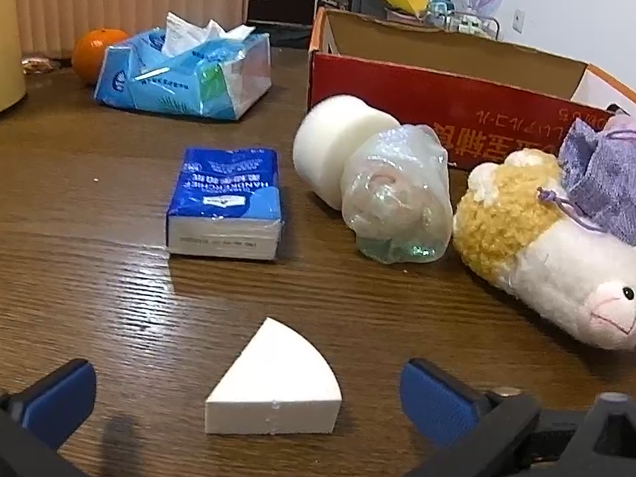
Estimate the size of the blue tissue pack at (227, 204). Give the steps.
Physical size ≈ 5.1 cm
Edges: (170, 204), (280, 204)
Apparent size = 280 - 170 = 110 px
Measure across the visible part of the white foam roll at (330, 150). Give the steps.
Physical size ≈ 5.4 cm
Edges: (308, 183), (365, 102)
Apparent size = √((365 - 308)² + (183 - 102)²) = 99 px
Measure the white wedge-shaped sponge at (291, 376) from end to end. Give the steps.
Physical size ≈ 3.6 cm
Edges: (224, 376), (334, 376)
Apparent size = 334 - 224 = 110 px
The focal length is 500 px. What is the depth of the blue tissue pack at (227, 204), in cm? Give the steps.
Depth = focal length × physical size / apparent size = 500 × 5.1 / 110 = 23.2 cm
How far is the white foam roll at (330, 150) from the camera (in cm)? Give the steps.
Depth = focal length × physical size / apparent size = 500 × 5.4 / 99 = 27.3 cm
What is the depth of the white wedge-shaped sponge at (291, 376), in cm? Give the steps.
Depth = focal length × physical size / apparent size = 500 × 3.6 / 110 = 16.4 cm
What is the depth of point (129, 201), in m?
0.282
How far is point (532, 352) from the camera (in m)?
0.194
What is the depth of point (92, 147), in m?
0.341
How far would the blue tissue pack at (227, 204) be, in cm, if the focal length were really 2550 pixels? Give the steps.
Depth = focal length × physical size / apparent size = 2550 × 5.1 / 110 = 118.2 cm
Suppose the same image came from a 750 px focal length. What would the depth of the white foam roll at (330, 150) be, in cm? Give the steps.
Depth = focal length × physical size / apparent size = 750 × 5.4 / 99 = 40.9 cm
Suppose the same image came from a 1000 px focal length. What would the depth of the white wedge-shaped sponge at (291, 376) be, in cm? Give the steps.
Depth = focal length × physical size / apparent size = 1000 × 3.6 / 110 = 32.7 cm
